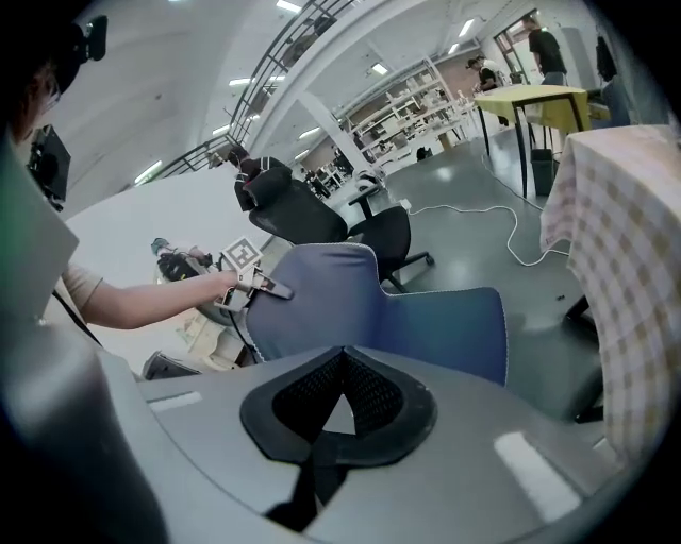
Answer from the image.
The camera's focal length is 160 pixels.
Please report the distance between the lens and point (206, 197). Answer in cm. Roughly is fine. 171 centimetres
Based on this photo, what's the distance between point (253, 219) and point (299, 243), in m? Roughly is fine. 0.29 metres
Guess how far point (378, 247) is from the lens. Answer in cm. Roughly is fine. 85 centimetres
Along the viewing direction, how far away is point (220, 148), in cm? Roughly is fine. 309 centimetres
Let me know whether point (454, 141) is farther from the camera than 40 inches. yes
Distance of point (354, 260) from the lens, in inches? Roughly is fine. 20 inches
